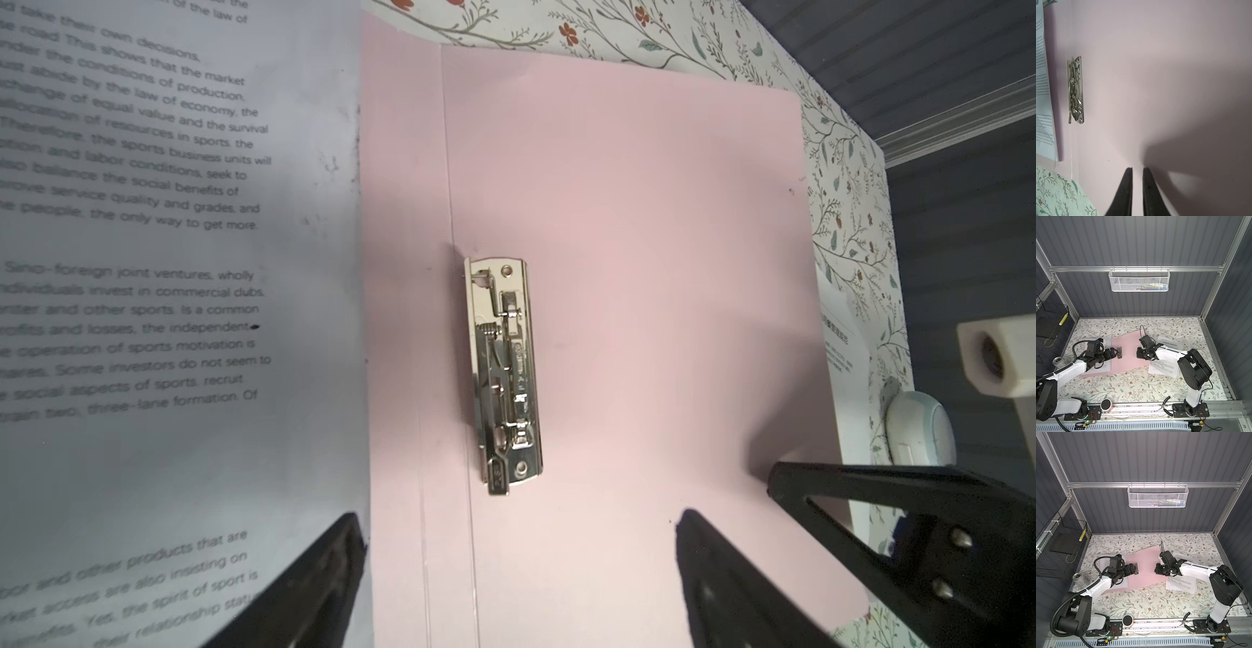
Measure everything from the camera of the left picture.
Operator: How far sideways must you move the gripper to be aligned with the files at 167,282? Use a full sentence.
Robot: The side-to-side move that centers the gripper on the files at 167,282 is 113 millimeters left.
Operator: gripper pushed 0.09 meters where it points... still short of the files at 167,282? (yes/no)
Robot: No.
